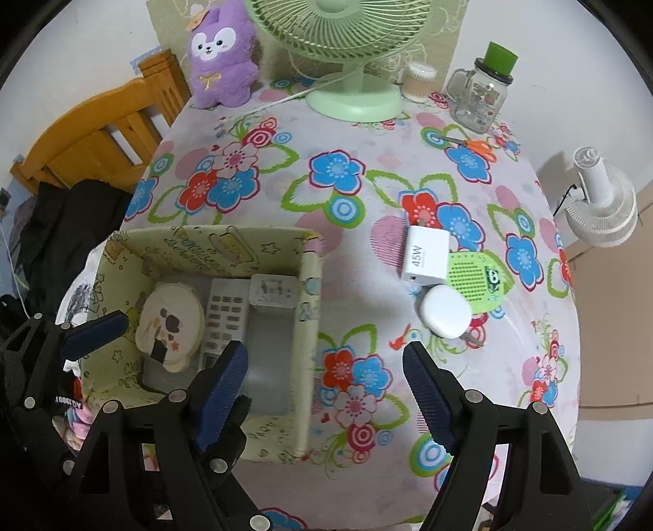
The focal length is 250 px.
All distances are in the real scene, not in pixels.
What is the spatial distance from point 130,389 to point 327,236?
10.53 inches

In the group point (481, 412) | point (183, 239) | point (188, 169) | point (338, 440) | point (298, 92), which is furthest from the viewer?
point (298, 92)

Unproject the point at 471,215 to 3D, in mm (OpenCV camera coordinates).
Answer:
(196, -85, 286)

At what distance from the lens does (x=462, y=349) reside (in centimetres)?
23.3

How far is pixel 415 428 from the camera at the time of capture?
0.209 meters

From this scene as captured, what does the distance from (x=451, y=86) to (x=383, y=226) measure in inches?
14.59

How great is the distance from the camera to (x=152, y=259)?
0.688ft

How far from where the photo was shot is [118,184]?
1.984 ft

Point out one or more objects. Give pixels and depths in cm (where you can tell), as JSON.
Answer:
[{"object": "wooden chair", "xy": [94, 139]}, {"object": "cotton-swab tub", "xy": [418, 82], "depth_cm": 33.0}, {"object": "box wall", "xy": [310, 327], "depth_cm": 15.0}, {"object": "glass jar", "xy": [478, 98]}, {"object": "white fan", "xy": [604, 204]}, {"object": "green perforated gadget", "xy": [478, 278], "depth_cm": 25.0}]

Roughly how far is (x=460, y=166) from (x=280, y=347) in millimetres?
353

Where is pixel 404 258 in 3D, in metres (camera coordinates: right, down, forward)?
(0.081, -0.022, 0.245)

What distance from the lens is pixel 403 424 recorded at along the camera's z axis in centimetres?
21.1

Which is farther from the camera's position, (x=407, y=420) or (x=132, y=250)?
(x=407, y=420)

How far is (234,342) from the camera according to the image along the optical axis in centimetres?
11.0

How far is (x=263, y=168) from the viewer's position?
0.308 meters

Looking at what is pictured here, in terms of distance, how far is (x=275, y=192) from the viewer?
0.295 m

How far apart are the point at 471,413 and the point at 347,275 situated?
20.4cm

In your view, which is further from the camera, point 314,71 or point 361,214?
point 314,71
